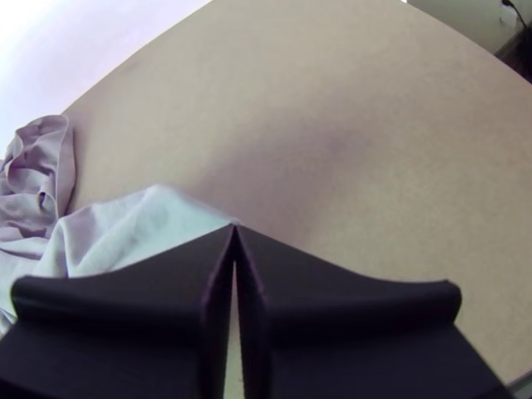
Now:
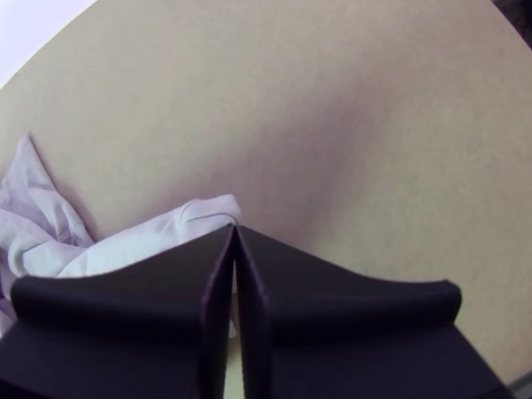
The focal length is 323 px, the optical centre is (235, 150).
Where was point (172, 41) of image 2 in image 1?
[143, 117]
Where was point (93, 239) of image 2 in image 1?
hidden
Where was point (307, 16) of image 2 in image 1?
[258, 77]
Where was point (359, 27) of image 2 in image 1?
[306, 77]
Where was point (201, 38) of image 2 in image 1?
[167, 111]
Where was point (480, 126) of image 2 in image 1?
[441, 143]
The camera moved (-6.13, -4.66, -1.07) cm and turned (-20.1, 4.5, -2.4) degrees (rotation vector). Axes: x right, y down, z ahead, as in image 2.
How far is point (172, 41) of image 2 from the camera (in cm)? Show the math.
Match in image 1: (143, 117)
Lens distortion: too large to triangulate
Depth ≈ 32.6 cm
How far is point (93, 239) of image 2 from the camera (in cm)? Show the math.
Match in image 1: hidden, so can't triangulate
Depth ≈ 29.4 cm
